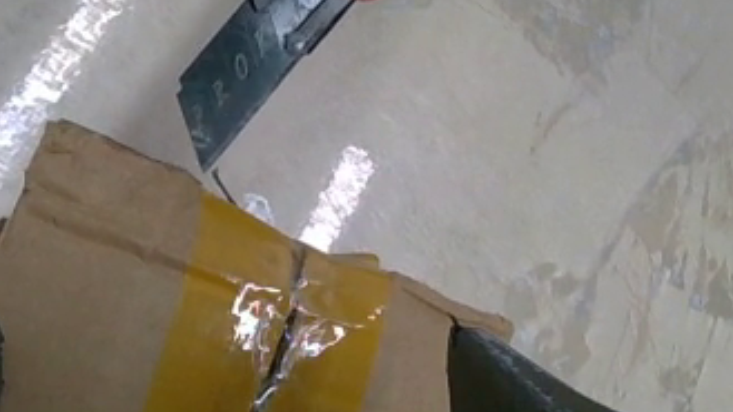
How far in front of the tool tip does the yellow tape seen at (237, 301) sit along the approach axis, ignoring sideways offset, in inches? Roughly 0.7 in ahead of the tips.
